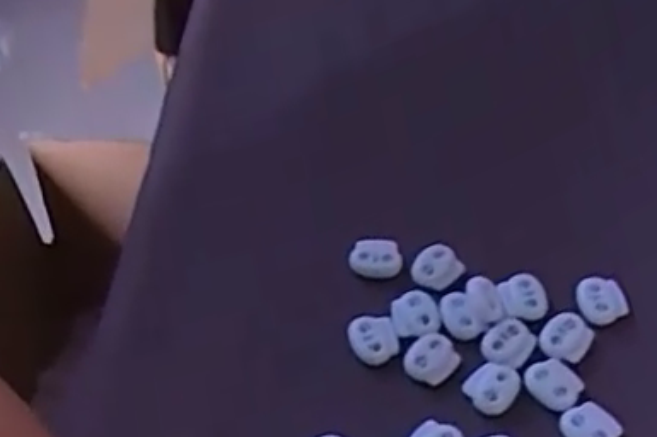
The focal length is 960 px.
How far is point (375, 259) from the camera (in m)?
0.42
